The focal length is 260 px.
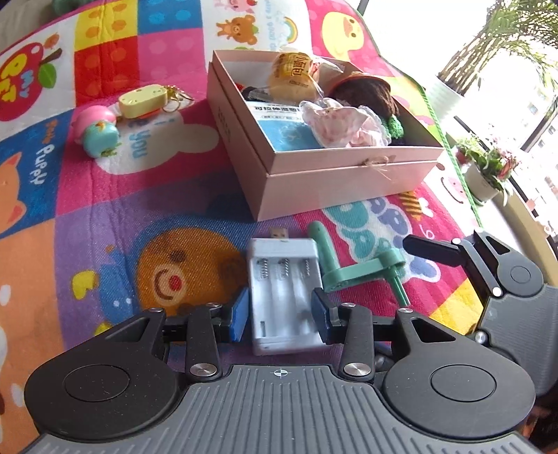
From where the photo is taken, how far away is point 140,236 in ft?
0.572

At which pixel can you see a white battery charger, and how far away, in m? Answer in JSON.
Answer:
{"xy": [282, 290], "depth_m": 0.157}

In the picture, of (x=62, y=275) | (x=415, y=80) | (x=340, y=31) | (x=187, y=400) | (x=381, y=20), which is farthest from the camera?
(x=381, y=20)

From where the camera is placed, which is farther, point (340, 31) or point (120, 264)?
point (340, 31)

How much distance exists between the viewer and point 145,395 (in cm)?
4.6

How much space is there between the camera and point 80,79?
235mm

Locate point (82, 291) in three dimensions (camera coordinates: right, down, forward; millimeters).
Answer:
(-137, 42, 140)

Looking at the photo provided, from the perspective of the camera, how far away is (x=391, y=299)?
192 millimetres

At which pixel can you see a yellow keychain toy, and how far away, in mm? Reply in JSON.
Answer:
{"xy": [141, 99], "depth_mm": 225}

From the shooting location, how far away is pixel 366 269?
0.176m

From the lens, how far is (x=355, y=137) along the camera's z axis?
203 millimetres

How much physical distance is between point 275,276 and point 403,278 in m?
0.119

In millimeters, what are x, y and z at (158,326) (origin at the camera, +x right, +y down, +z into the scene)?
(-41, 32, 77)

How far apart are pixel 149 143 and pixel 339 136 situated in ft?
0.593

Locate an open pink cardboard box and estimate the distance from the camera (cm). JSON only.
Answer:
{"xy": [348, 174], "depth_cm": 19.3}

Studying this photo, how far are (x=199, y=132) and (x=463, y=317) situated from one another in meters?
0.323

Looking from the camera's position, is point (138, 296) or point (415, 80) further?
point (415, 80)

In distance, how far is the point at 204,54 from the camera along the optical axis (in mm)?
314

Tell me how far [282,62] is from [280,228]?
0.183 m

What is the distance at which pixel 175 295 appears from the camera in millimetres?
158

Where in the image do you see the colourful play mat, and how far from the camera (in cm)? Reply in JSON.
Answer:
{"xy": [104, 209], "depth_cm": 17.8}

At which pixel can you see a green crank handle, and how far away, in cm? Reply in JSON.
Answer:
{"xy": [362, 272], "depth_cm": 17.5}
